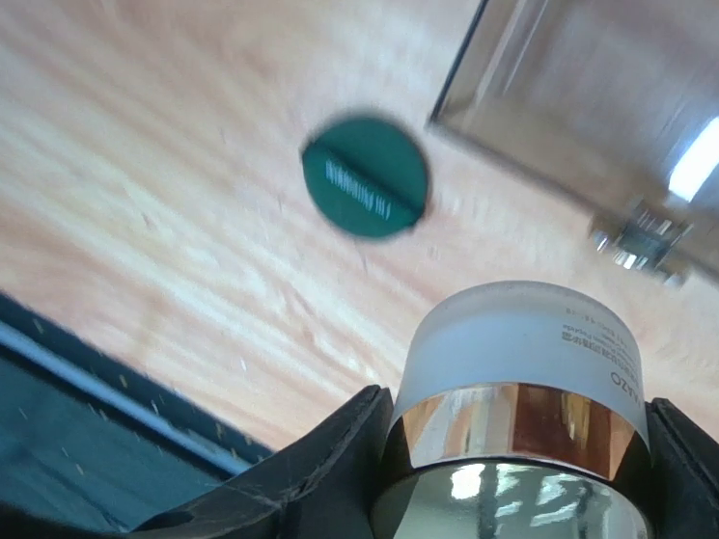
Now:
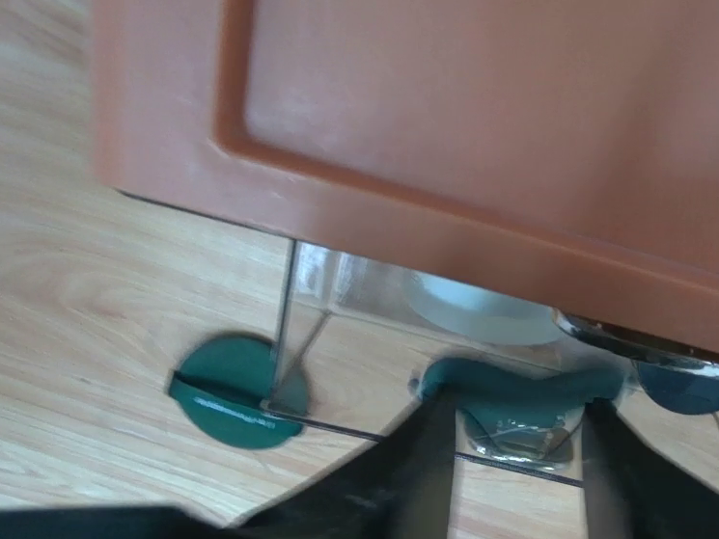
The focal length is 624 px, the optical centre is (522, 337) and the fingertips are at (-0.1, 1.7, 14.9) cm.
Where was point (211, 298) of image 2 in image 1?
[363, 73]
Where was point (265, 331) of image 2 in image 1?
[406, 120]
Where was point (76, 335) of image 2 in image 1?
[231, 88]
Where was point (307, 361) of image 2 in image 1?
[436, 160]
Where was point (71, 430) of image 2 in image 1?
[196, 185]
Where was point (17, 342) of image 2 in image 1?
[175, 84]
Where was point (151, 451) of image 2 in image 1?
[261, 224]
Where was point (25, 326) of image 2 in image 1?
[187, 69]
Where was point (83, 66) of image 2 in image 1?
out of view
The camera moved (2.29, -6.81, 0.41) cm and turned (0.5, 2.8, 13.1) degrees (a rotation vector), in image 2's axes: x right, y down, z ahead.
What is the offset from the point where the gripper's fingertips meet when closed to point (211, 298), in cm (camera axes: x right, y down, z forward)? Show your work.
Match in image 1: (363, 73)
Lens distortion: small
Without the rotation = (363, 73) rotated by (-0.5, -2.8, -13.1) degrees = (275, 122)
Parallax in y = 122 − 298 = -176 px
Pixels from centre = 122 − 337 = -215 px
Depth = (focal length × move down − pixels from centre × move ahead) / parallax = (624 × (-6.81) − (-215) × 0.41) / (-176) = (-4249.44 − (-88.15)) / (-176) = -4161.29 / (-176) = 23.6 cm
Right of the camera = (x − centre x) × depth / focal length = (211 − 522) × 23.6 / 624 = -11.8 cm
Down from the camera = (y − centre y) × depth / focal length = (298 − 337) × 23.6 / 624 = -1.5 cm
Offset = (right, down, depth) − fingertips = (-11.8, -1.5, 23.6) − (-0.1, 1.7, 14.9) = (-11.7, -3.2, 8.7) cm
Between the fingers? no
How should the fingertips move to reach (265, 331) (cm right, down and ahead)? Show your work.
Match in image 1: (406, 120)
Lens distortion: small
Without the rotation = (406, 120) rotated by (-0.5, -2.8, -13.1) degrees = (329, 159)
Parallax in y = 159 − 331 = -172 px
Pixels from centre = 159 − 337 = -178 px
Depth = (focal length × move down − pixels from centre × move ahead) / parallax = (624 × (-6.81) − (-178) × 0.41) / (-172) = (-4249.44 − (-72.98)) / (-172) = -4176.46 / (-172) = 24.3 cm
Right of the camera = (x − centre x) × depth / focal length = (265 − 522) × 24.3 / 624 = -10.0 cm
Down from the camera = (y − centre y) × depth / focal length = (331 − 337) × 24.3 / 624 = -0.2 cm
Offset = (right, down, depth) − fingertips = (-10.0, -0.2, 24.3) − (-0.1, 1.7, 14.9) = (-9.9, -1.9, 9.4) cm
Between the fingers? no
